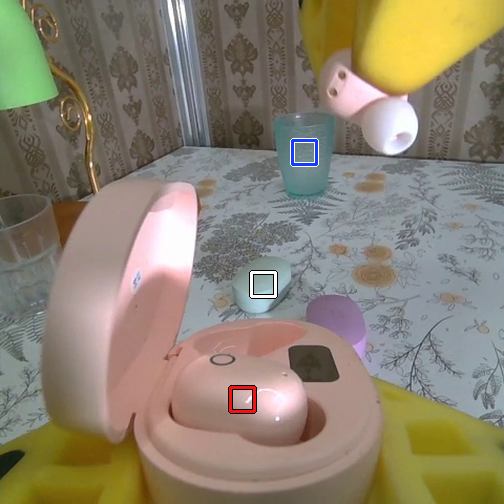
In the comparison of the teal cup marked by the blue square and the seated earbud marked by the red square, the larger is the teal cup.
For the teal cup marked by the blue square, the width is 7 centimetres.
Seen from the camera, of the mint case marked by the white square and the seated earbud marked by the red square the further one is the mint case.
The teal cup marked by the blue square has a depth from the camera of 51 centimetres.
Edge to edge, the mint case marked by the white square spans 6 centimetres.
